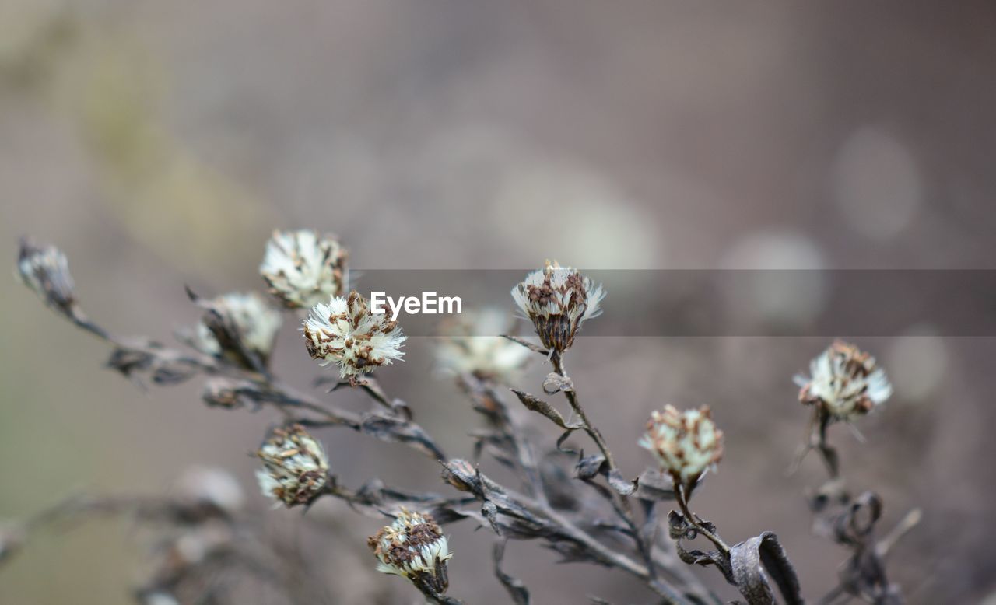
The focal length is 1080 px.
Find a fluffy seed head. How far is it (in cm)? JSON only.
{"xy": [352, 335], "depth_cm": 13.8}
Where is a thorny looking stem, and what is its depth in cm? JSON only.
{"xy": [610, 463], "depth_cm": 14.1}
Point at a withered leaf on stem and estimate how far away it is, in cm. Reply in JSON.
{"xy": [545, 410], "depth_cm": 13.5}
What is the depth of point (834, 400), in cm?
14.9
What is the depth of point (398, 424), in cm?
14.9
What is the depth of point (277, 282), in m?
0.152
